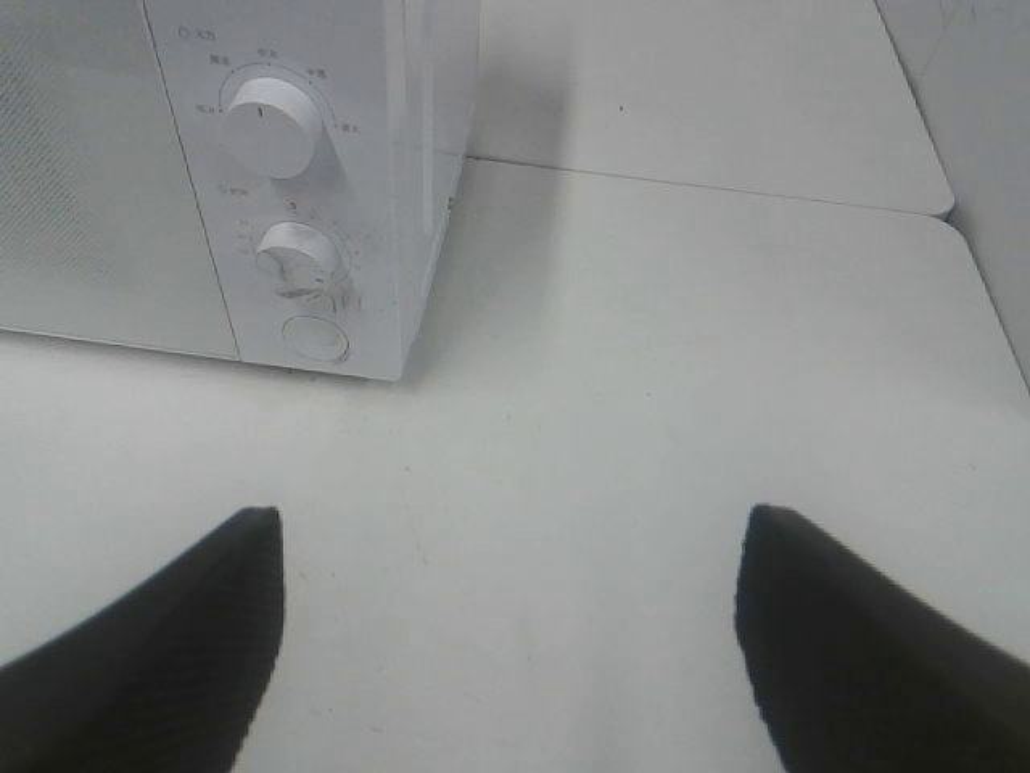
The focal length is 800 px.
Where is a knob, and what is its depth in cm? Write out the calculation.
Position in the image: (274, 121)
Edges: (251, 170), (294, 85)
Span in pixels = √((294 − 251)² + (170 − 85)²) = 95 px
Physical span ≈ 3.9 cm
Distance = focal length × physical span ÷ span in pixels = 800 × 3.9 ÷ 95 = 32.8 cm
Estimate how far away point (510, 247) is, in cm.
56.6
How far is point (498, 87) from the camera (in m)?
0.698
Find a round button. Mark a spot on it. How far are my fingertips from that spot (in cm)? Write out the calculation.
Where the fingertips would meet: pixel (516, 564), depth ≈ 12.0 cm
Round button: pixel (316, 338), depth ≈ 43.6 cm
Forward = object depth − fingertip depth = 43.6 − 12.0 = 31.6 cm
Right of the fingertips ≈ -10.8 cm
Down from the fingertips ≈ -4.0 cm
Total distance = √(forward² + right² + down²) = √(31.6² + (-10.8)² + (-4.0)²) = 33.6 cm
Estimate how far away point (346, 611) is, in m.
0.386
